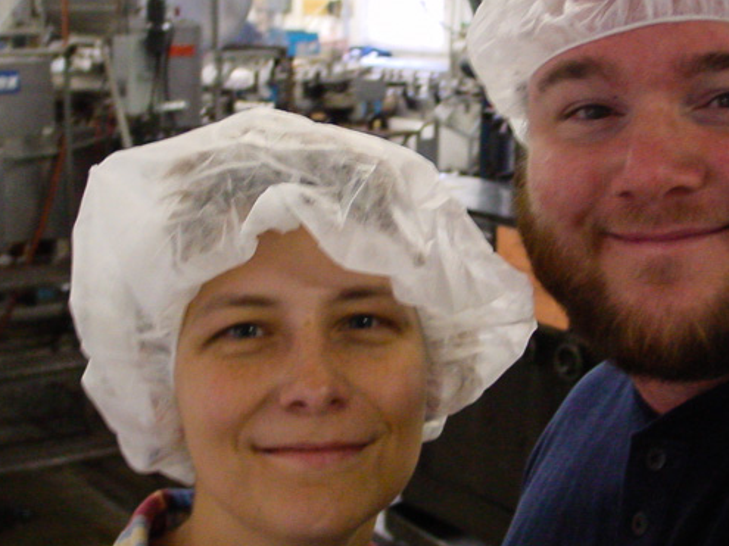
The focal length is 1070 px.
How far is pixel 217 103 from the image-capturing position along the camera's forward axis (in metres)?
4.71

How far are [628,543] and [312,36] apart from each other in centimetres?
1088

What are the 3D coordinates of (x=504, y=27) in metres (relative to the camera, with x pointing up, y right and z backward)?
(0.24, 0.14, -1.05)

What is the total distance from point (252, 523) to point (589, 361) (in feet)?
5.51

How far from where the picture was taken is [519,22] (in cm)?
102

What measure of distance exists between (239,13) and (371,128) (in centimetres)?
204

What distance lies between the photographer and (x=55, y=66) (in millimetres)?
5190

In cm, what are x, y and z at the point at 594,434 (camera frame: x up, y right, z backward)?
(-17, 25, -117)

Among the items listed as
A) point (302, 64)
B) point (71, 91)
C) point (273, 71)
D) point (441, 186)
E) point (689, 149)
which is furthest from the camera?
point (302, 64)

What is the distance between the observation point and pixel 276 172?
38.3 inches

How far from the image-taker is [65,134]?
3.70m

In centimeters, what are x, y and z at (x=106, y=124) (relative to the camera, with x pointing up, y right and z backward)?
(56, -97, -399)

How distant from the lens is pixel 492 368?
1.16m

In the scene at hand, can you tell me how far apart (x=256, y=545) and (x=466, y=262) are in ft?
1.09

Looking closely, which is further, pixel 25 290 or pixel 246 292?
pixel 25 290

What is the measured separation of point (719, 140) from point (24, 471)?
11.5 ft

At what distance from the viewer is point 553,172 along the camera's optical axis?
96 centimetres

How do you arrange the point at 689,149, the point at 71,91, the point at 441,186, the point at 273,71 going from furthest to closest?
the point at 273,71
the point at 71,91
the point at 441,186
the point at 689,149

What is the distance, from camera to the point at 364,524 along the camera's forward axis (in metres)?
0.99

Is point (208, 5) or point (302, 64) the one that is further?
point (302, 64)

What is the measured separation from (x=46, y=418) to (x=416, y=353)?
12.1 feet

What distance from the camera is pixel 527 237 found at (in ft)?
3.37
